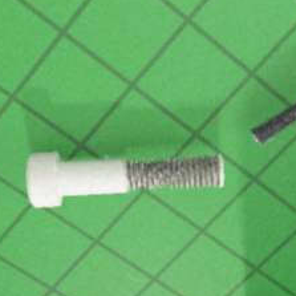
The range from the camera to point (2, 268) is 33.0 cm.
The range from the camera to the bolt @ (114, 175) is 28.6 cm.
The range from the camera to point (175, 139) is 30.1 cm.
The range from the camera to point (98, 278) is 33.4 cm.
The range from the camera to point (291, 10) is 27.6 cm.
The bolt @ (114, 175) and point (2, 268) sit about 9.0 cm from each other.
